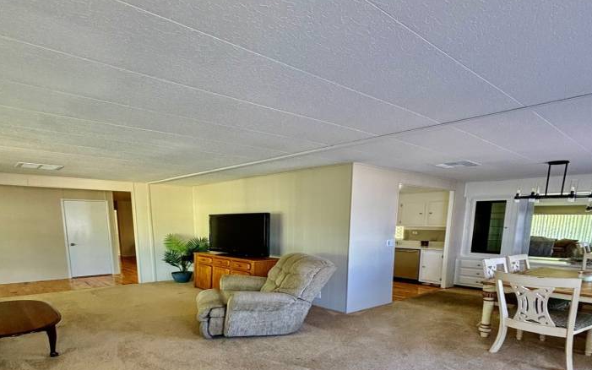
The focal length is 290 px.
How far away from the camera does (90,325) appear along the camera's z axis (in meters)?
3.62

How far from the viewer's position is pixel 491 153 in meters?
3.42

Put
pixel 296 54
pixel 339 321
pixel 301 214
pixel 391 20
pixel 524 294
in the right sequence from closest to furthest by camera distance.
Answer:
1. pixel 391 20
2. pixel 296 54
3. pixel 524 294
4. pixel 339 321
5. pixel 301 214

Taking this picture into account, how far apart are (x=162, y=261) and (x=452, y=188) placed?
656cm

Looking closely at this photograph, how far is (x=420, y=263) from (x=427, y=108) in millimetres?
5343

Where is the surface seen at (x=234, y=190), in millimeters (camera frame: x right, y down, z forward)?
(-1312, 120, 6083)

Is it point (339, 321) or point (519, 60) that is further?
point (339, 321)

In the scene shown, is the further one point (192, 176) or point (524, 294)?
point (192, 176)

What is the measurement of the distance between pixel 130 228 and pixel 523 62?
11.2 m

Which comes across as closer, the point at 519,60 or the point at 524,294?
the point at 519,60

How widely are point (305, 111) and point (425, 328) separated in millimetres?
3215

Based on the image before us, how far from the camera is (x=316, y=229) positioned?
4.56 m

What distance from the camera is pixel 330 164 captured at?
14.1 ft

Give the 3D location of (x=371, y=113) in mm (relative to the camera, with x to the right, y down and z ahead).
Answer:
(559, -531, 2150)

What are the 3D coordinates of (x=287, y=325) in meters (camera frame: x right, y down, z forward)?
(-0.10, 1.64, 3.34)

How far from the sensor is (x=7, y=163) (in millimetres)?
4220

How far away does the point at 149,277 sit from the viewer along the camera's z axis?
20.9 feet

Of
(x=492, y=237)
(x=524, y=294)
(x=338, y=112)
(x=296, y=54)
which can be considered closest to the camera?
(x=296, y=54)

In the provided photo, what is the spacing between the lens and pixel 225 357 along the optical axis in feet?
9.15

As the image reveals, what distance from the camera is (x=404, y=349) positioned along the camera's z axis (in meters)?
3.04

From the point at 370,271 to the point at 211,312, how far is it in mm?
2448

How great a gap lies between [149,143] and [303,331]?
2792 mm

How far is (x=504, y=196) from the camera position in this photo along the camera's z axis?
5.67 metres
